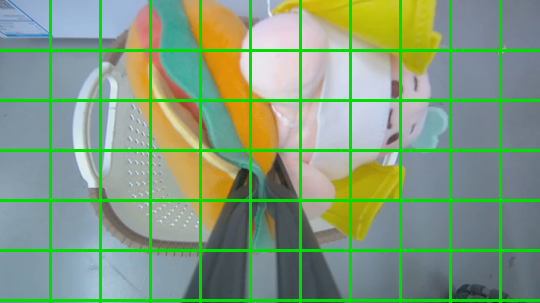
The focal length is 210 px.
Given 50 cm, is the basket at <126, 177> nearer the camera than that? Yes.
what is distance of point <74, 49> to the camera Point <74, 49> sits about 34.0 cm away.
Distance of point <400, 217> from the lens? Looks like 40.6 cm.
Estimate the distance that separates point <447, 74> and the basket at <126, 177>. About 70.5 cm apart.
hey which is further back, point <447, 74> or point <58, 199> My answer is point <447, 74>.
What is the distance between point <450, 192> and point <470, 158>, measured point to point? I get 11.0 cm.
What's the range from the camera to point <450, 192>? Approximately 43.7 cm.
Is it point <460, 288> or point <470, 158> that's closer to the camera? I'd say point <460, 288>.
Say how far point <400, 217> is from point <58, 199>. approx 60.6 cm
